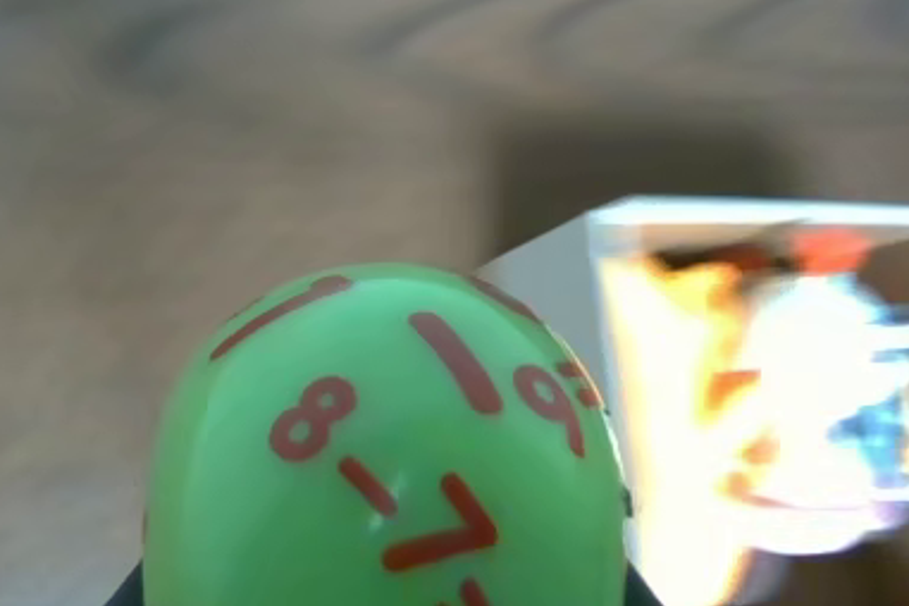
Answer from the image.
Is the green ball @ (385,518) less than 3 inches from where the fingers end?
Yep.

